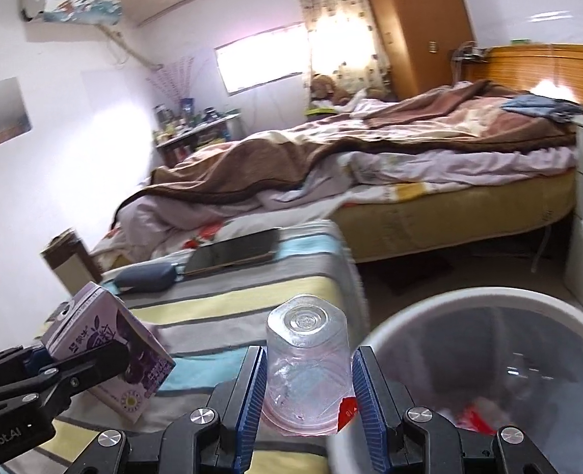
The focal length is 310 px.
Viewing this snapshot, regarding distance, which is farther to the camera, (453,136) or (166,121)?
(166,121)

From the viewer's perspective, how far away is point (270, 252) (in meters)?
0.424

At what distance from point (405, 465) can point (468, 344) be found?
252 millimetres

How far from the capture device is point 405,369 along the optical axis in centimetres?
25.2

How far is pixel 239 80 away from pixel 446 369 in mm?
2962

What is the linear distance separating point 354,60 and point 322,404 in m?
2.925

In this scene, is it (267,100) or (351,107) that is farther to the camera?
(267,100)

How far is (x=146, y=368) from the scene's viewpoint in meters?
0.150

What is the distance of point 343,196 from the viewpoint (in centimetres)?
83.2

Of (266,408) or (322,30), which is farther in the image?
(322,30)

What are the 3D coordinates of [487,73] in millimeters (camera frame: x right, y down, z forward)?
(1181, -1072, 1484)

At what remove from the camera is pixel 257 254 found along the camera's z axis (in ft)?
1.410

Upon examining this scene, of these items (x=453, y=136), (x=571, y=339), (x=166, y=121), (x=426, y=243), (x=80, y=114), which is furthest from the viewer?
(x=166, y=121)

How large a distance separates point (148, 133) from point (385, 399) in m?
2.891

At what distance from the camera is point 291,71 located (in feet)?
8.493

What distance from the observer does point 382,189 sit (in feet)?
2.693

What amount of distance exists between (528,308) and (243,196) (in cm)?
84.4

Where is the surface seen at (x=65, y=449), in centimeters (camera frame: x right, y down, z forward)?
(-24.4, 20.8, 20.8)

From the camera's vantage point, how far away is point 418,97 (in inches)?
60.06

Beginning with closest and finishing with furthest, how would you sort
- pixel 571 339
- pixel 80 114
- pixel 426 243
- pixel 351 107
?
1. pixel 571 339
2. pixel 426 243
3. pixel 80 114
4. pixel 351 107

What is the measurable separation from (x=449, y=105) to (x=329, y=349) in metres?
1.628

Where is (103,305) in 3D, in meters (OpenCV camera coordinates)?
(-0.095, 0.031, 0.136)

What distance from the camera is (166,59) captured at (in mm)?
2555
